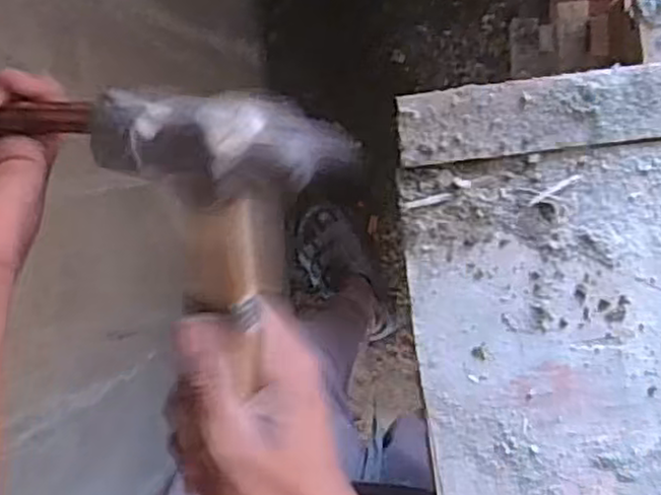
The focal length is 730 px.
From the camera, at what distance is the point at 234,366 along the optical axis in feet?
1.093

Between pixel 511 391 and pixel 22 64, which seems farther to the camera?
pixel 22 64

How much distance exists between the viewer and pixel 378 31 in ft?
4.521

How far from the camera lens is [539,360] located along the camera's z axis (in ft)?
1.266

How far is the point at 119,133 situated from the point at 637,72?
0.252m

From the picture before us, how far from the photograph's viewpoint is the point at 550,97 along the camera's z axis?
1.197 feet

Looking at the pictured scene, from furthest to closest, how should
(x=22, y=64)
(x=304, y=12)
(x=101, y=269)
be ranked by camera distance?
(x=304, y=12), (x=101, y=269), (x=22, y=64)

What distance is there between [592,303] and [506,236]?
5.8 centimetres

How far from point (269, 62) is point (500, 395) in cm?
110.7

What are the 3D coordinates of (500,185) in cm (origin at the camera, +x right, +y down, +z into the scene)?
(9.0, -3.3, 38.0)

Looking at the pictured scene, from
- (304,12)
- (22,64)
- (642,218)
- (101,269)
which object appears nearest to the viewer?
(642,218)

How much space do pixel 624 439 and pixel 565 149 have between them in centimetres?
15.8

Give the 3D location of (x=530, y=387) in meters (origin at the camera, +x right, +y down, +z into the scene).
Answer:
(0.109, 0.076, 0.388)

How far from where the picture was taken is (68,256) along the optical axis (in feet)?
2.144

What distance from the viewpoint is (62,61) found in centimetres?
67.4

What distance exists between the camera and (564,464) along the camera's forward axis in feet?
1.270

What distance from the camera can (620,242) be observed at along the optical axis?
14.62 inches

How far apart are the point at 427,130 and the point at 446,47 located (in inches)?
41.19

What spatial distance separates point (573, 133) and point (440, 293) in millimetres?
109

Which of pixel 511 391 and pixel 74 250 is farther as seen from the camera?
pixel 74 250

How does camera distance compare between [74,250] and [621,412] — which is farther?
[74,250]

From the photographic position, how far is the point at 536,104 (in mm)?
367

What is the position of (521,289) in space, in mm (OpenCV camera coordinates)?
(102, 22, 383)
